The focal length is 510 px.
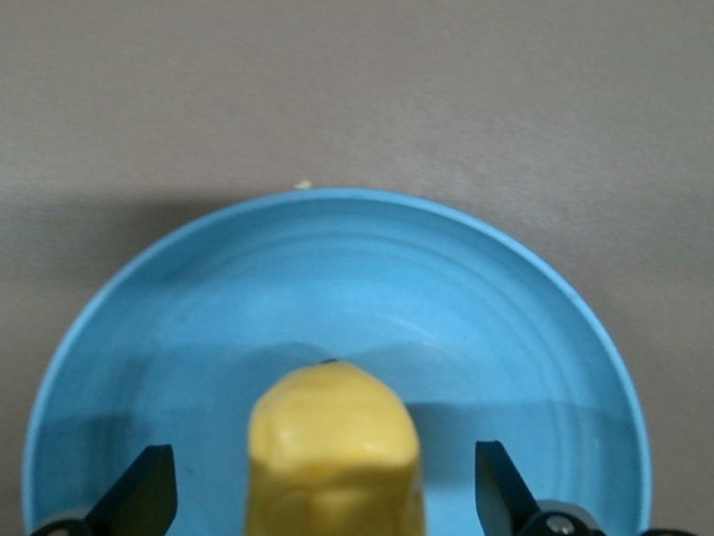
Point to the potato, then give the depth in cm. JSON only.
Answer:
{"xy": [337, 465], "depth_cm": 12.3}

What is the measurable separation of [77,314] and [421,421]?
12.4 cm

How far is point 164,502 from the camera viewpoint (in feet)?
0.461

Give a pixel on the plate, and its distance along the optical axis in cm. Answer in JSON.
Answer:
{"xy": [330, 281], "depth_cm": 16.6}

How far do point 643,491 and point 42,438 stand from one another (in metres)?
0.188

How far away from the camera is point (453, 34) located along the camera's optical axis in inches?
6.59

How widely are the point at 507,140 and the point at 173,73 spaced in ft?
0.372

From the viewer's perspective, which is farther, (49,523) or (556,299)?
(556,299)

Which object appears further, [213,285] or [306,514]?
[213,285]

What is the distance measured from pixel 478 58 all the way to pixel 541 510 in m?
0.135

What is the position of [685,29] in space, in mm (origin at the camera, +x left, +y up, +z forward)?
(-109, 79, 168)

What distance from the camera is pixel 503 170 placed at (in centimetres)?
17.2

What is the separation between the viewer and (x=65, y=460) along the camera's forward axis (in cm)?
16.4

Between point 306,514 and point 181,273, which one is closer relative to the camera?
point 306,514

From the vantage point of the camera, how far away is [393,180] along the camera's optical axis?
0.172 metres

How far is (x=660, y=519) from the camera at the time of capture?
184 millimetres

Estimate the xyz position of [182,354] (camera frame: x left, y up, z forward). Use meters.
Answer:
(0.057, -0.029, 0.168)

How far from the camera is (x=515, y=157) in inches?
6.75

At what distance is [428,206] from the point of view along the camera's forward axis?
15.0 cm
